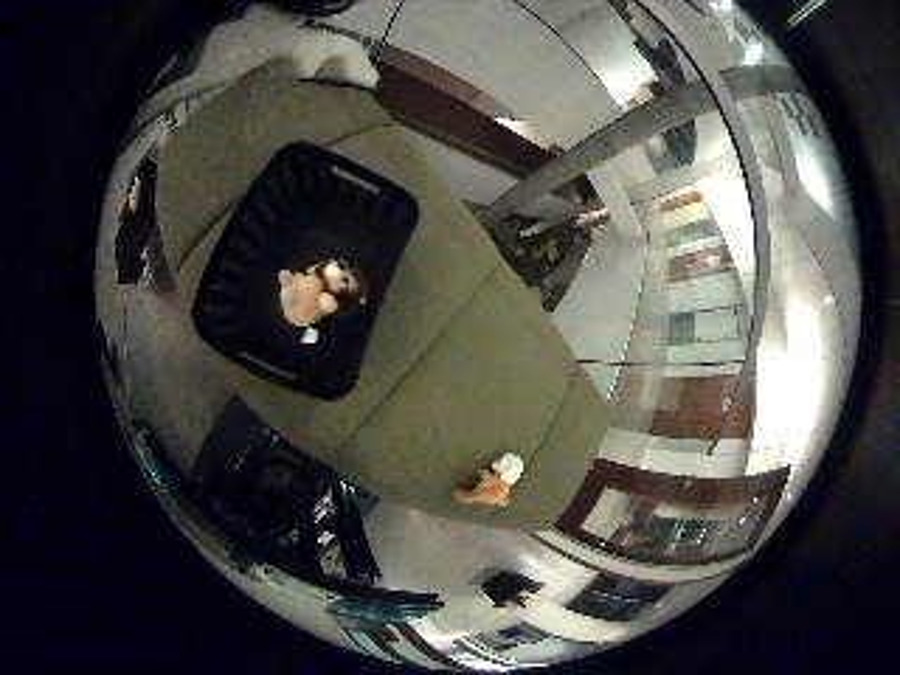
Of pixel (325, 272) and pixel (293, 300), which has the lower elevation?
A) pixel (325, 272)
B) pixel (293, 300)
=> A
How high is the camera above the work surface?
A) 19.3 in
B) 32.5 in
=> A
